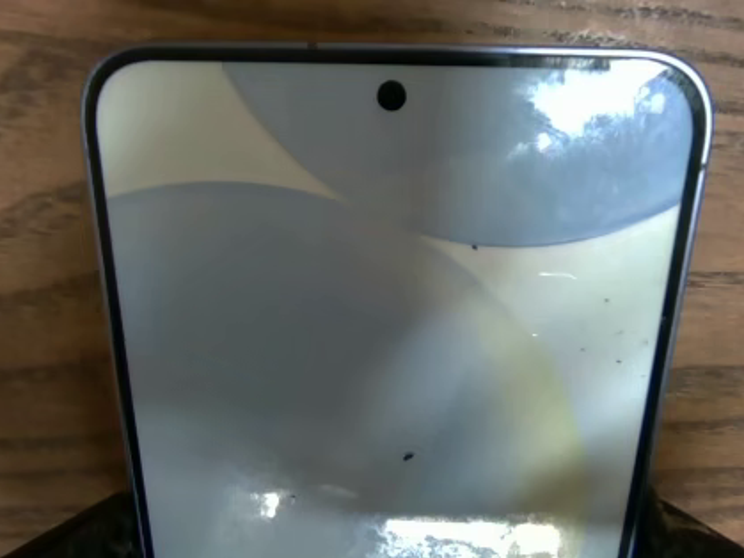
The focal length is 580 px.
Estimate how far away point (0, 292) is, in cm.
8.4
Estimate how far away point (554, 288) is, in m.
0.072
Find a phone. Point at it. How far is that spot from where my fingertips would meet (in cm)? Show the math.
Where the fingertips would meet: at (388, 524), depth ≈ 9.5 cm
Phone: at (398, 214), depth ≈ 6.9 cm
Forward = object depth − fingertip depth = 6.9 − 9.5 = -2.6 cm
Right of the fingertips ≈ 0.2 cm
Down from the fingertips ≈ -4.6 cm
Distance = √(forward² + right² + down²) = √((-2.6)² + 0.2² + (-4.6)²) = 5.3 cm
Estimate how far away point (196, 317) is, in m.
0.074
